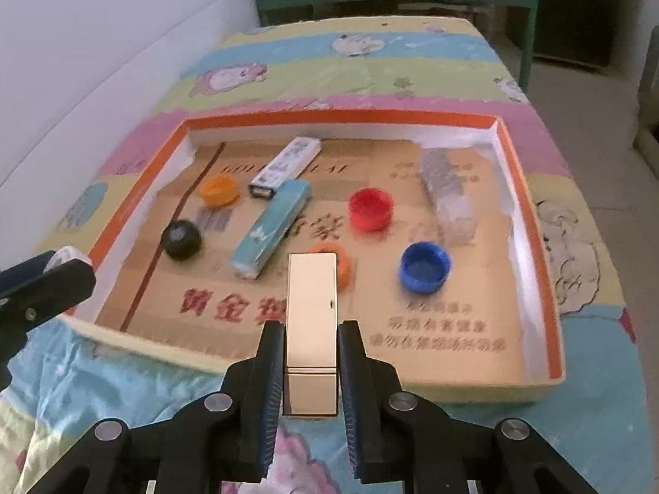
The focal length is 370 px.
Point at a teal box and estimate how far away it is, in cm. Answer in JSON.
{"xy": [292, 196], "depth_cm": 25.6}
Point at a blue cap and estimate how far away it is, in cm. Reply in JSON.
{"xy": [426, 262], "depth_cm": 21.3}
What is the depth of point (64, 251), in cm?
15.2
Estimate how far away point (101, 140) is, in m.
0.385
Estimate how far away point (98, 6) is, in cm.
33.5
